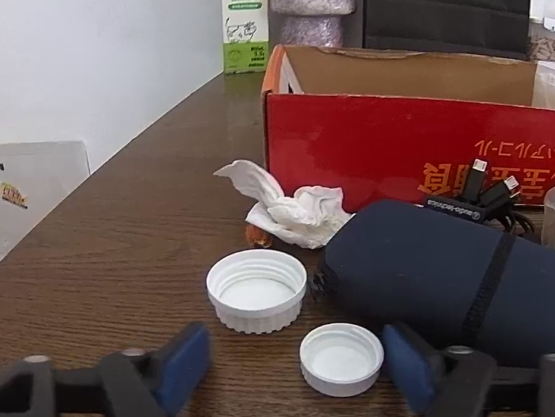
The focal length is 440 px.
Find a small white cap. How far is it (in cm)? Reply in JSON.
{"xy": [341, 359], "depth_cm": 15.3}
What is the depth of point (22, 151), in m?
0.908
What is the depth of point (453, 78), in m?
0.433
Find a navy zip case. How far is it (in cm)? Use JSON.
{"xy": [480, 289], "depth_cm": 15.3}
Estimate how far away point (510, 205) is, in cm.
23.3
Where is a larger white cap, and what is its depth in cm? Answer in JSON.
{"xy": [255, 282], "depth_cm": 18.3}
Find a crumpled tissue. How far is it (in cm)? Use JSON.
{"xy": [296, 209], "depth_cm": 21.5}
